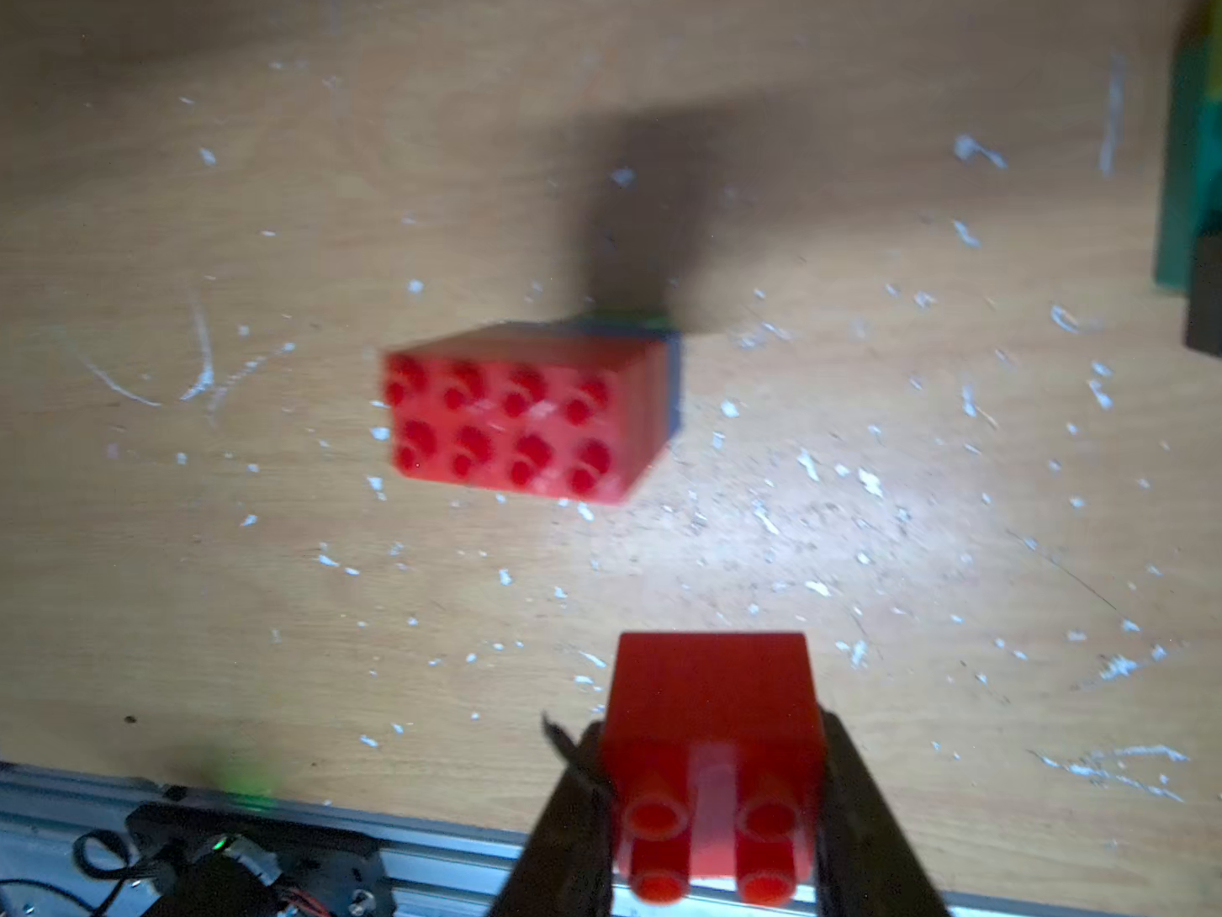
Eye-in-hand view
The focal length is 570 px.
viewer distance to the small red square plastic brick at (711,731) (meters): 0.078
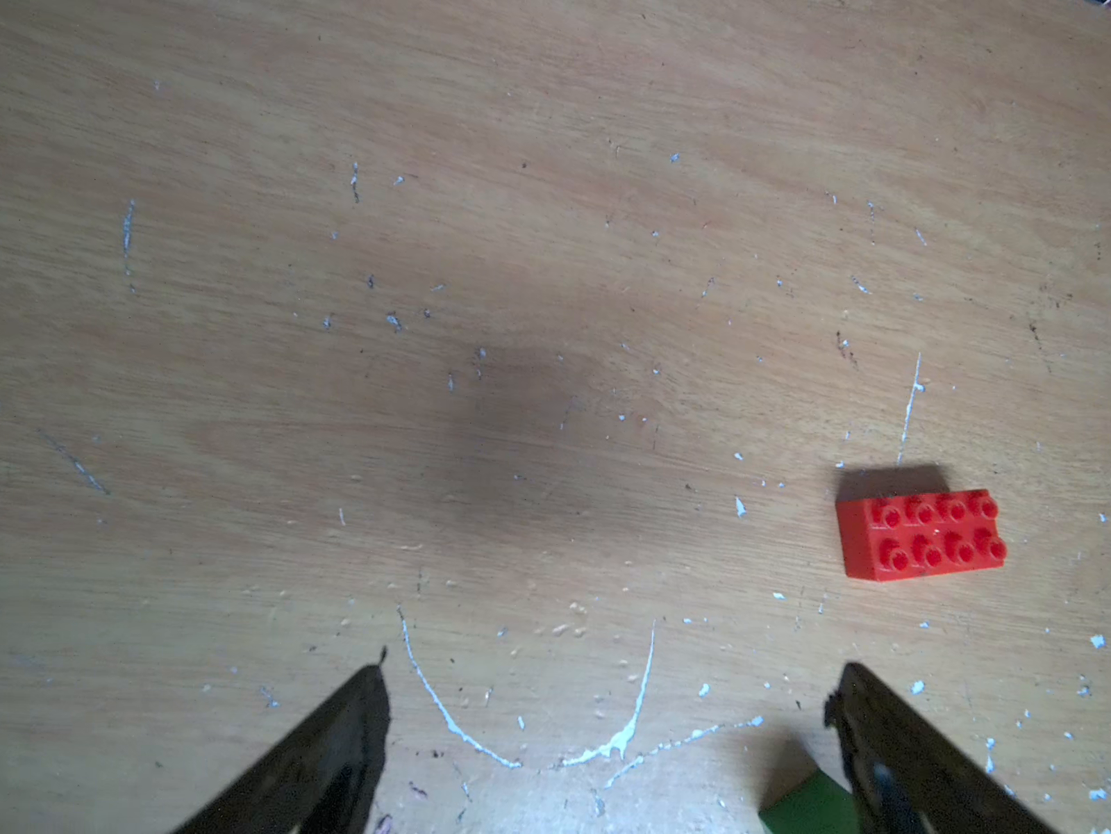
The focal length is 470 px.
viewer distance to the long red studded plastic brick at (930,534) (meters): 0.201
